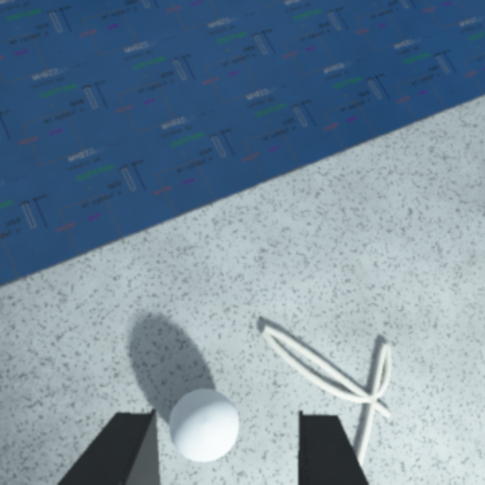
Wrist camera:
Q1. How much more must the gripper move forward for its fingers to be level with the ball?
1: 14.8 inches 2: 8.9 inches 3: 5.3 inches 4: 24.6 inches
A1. 2: 8.9 inches

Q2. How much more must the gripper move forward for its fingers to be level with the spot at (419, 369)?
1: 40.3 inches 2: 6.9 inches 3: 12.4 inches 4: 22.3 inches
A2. 3: 12.4 inches

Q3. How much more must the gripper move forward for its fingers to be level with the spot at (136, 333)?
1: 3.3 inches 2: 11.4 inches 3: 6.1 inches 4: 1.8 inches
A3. 2: 11.4 inches

